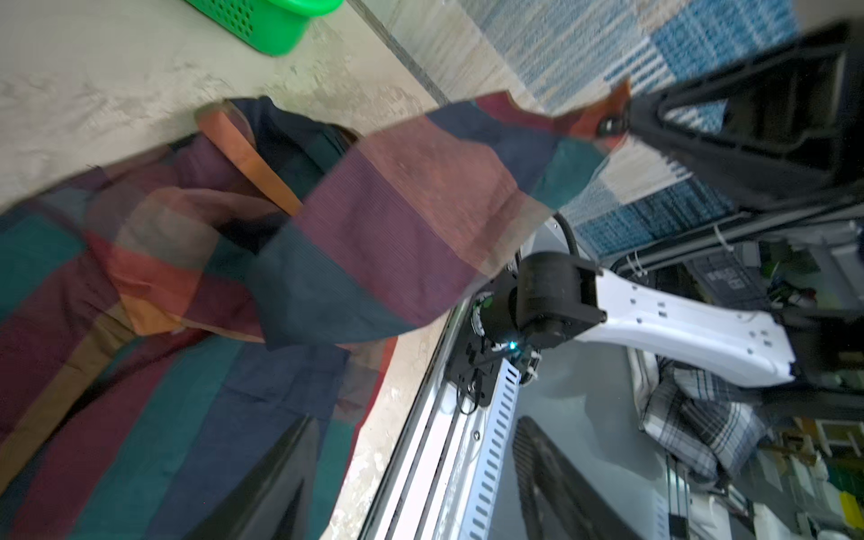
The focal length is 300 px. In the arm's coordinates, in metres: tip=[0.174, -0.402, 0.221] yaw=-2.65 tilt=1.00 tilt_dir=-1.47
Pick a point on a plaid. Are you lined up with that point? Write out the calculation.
Plaid: at (190, 282)
Going straight down, the gripper lands at: (292, 420)
Offset right in the picture ≈ -0.085 m
Offset up in the picture ≈ 0.084 m
Picture right, in the arm's axes = (cos(yaw), sin(yaw)) = (cos(-2.65), sin(-2.65)) = (-0.882, -0.472)
Picture up, in the arm's axes = (-sin(yaw), cos(yaw)) = (0.472, -0.882)
Move = offset right * picture right + offset up * picture up = -0.085 * (-0.882, -0.472) + 0.084 * (0.472, -0.882) = (0.115, -0.034) m
Target = tip + move = (0.174, -0.402) + (0.115, -0.034) = (0.289, -0.436) m
Length of the move = sqrt(0.115^2 + (-0.034)^2) = 0.120 m
Lined up (within 0.02 m)? 0.120 >= 0.02, so no
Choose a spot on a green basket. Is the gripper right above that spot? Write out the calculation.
Green basket: at (268, 23)
Going straight down, the gripper lands at: (292, 420)
Offset right in the picture ≈ -0.083 m
Offset up in the picture ≈ 0.345 m
Picture right, in the arm's axes = (cos(yaw), sin(yaw)) = (cos(-2.65), sin(-2.65)) = (-0.882, -0.472)
Picture up, in the arm's axes = (-sin(yaw), cos(yaw)) = (0.472, -0.882)
Move = offset right * picture right + offset up * picture up = -0.083 * (-0.882, -0.472) + 0.345 * (0.472, -0.882) = (0.236, -0.265) m
Target = tip + move = (0.174, -0.402) + (0.236, -0.265) = (0.410, -0.667) m
Length of the move = sqrt(0.236^2 + (-0.265)^2) = 0.355 m
Lined up (within 0.02 m)? 0.355 >= 0.02, so no
